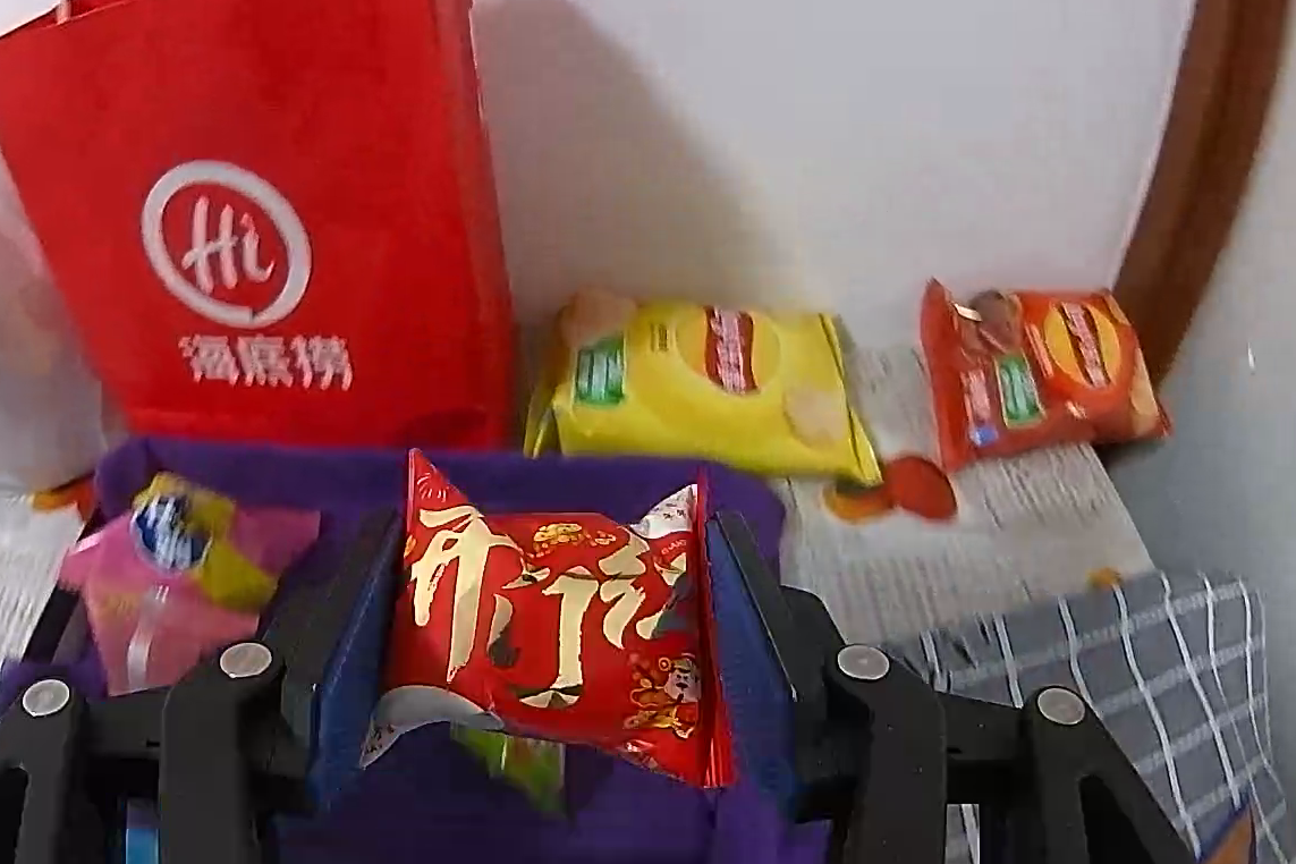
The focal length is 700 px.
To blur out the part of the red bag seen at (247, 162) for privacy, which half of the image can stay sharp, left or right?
right
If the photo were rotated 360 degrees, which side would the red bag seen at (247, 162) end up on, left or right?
left
